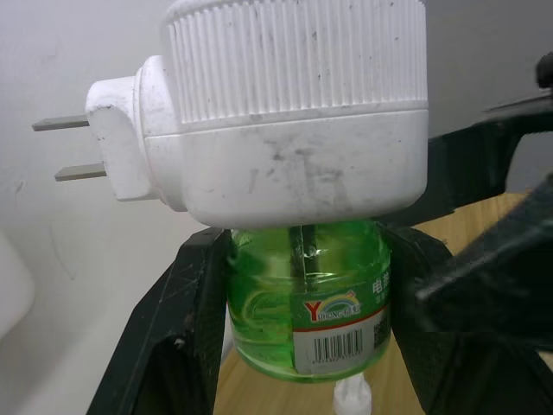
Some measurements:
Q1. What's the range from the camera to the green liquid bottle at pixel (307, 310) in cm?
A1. 7.0 cm

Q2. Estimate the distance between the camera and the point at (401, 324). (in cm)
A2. 7.5 cm

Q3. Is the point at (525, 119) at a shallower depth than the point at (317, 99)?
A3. no

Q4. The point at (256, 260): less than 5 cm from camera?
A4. no

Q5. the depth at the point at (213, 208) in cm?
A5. 6.0 cm

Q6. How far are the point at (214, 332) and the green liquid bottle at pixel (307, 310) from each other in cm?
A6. 1.9 cm

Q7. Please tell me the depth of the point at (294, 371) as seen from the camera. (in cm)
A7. 7.3 cm

